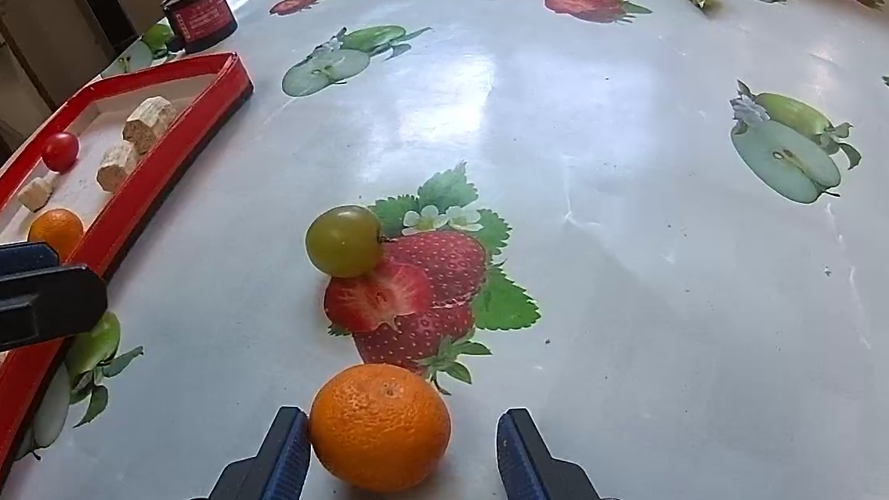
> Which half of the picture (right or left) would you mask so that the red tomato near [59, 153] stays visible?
right
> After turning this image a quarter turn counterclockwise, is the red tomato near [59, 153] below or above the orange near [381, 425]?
below
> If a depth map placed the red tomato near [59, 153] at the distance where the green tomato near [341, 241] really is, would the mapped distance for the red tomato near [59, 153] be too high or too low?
too low
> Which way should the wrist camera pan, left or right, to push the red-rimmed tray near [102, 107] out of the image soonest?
right
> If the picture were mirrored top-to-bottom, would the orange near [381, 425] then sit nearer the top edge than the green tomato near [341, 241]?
yes
